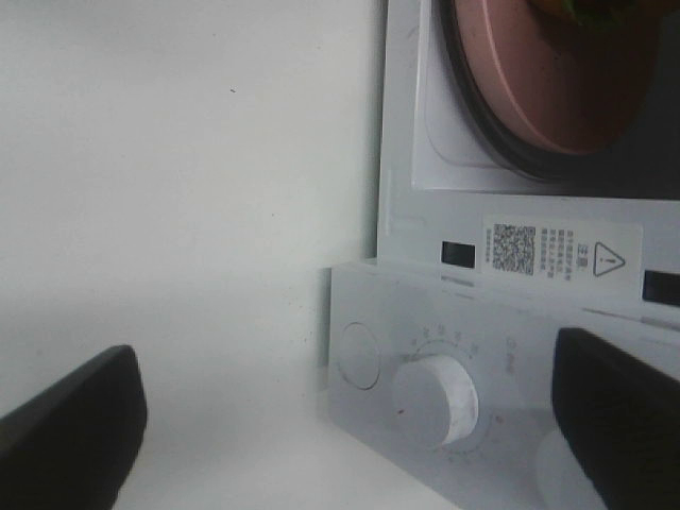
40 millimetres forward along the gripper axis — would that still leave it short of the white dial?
Yes

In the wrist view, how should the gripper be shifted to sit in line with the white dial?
40 millimetres to the right / 71 millimetres down

